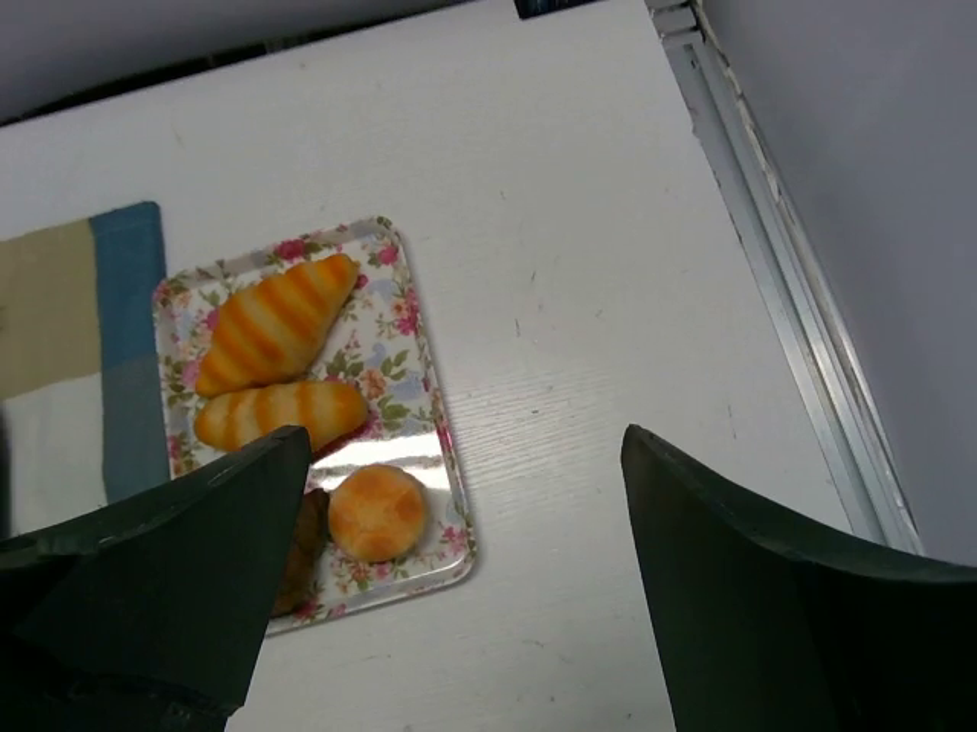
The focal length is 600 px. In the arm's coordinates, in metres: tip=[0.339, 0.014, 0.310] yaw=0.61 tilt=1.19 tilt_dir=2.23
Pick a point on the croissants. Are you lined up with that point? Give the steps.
Croissants: pixel (277, 321)
Spot straight below the gripper: (529, 519)
Gap right in the picture ≈ -0.181 m
Gap up in the picture ≈ 0.137 m
Picture right, in the arm's axes = (cos(yaw), sin(yaw)) = (cos(0.61), sin(0.61)) = (0.820, 0.573)
Picture up, in the arm's axes = (-sin(yaw), cos(yaw)) = (-0.573, 0.820)
Move = gap right × picture right + gap up × picture up = -0.181 × (0.820, 0.573) + 0.137 × (-0.573, 0.820) = (-0.227, 0.009) m
Target = tip + move = (0.339, 0.014) + (-0.227, 0.009) = (0.112, 0.023) m
Distance to move = √((-0.227)² + 0.009²) = 0.227 m
Lined up (within 0.02 m)? 0.227 ≥ 0.02, so no
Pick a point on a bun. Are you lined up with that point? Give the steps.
Bun: pixel (377, 511)
Spot straight below the gripper: (529, 519)
Gap right in the picture ≈ -0.100 m
Gap up in the picture ≈ 0.002 m
Picture right, in the arm's axes = (cos(yaw), sin(yaw)) = (cos(0.61), sin(0.61)) = (0.820, 0.573)
Picture up, in the arm's axes = (-sin(yaw), cos(yaw)) = (-0.573, 0.820)
Move = gap right × picture right + gap up × picture up = -0.100 × (0.820, 0.573) + 0.002 × (-0.573, 0.820) = (-0.083, -0.056) m
Target = tip + move = (0.339, 0.014) + (-0.083, -0.056) = (0.256, -0.042) m
Distance to move = √((-0.083)² + (-0.056)²) = 0.100 m
Lined up (within 0.02 m)? 0.100 ≥ 0.02, so no
